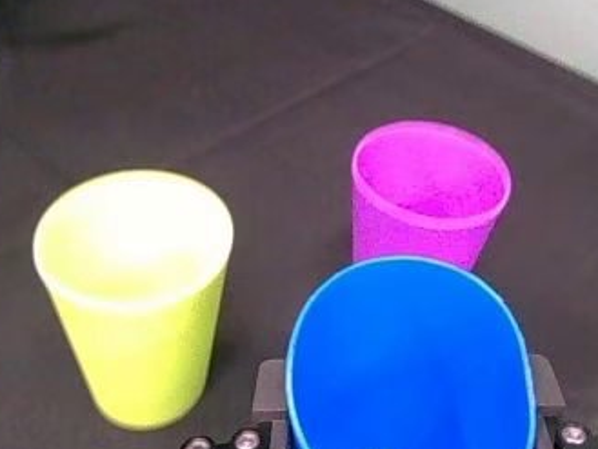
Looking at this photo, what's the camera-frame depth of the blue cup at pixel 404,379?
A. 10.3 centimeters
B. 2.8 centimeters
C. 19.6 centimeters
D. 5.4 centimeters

C.

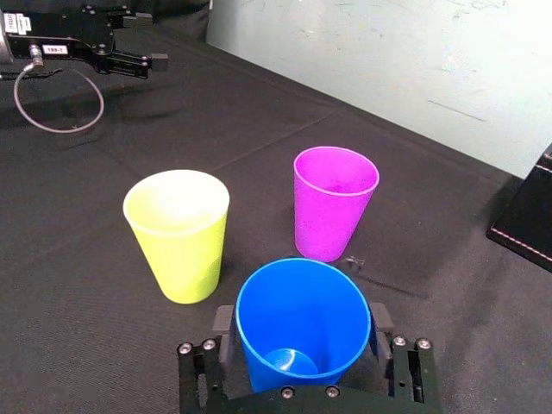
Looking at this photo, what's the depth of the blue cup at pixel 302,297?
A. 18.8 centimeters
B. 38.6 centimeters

A.

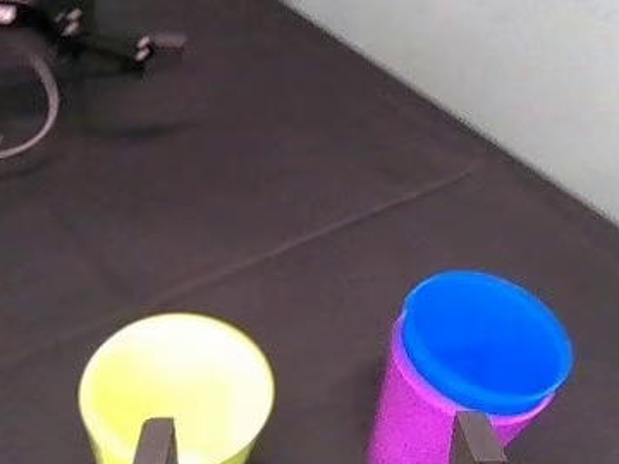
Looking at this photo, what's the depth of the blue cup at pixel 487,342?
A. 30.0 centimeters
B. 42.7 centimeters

A.

